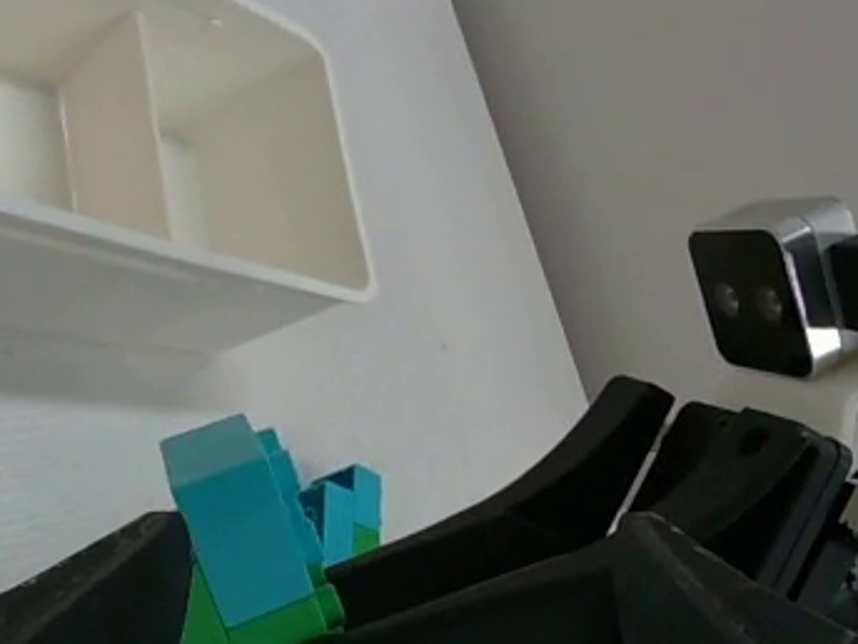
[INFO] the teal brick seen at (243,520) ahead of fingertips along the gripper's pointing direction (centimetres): 2.5
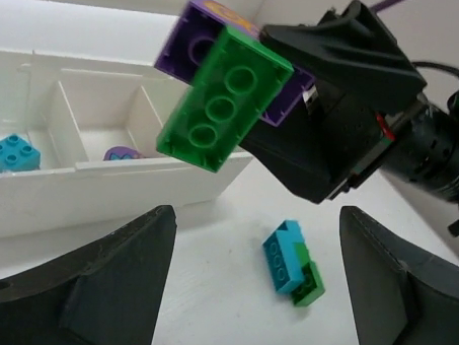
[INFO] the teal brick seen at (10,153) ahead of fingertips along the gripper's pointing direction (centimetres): 15.1
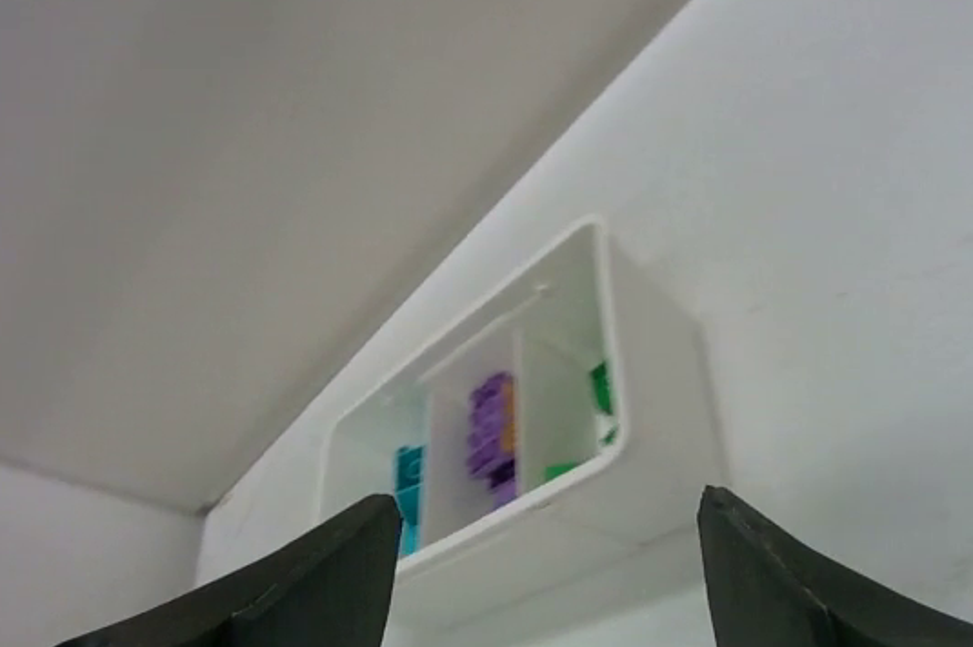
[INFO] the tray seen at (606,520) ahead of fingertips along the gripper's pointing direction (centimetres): 9.6
